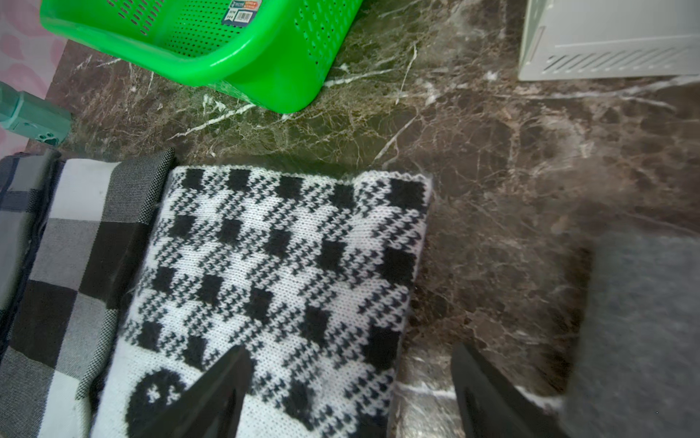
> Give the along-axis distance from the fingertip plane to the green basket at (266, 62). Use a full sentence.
Only counting the approach direction, the green basket at (266, 62) is forward of the fingertip plane by 13.1 centimetres.
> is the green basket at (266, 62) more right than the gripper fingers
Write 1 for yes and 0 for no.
0
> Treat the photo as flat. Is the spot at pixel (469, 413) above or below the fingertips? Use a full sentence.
The spot at pixel (469, 413) appears below the fingertips in the photo.
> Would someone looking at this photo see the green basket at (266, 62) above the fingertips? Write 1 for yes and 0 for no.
1.
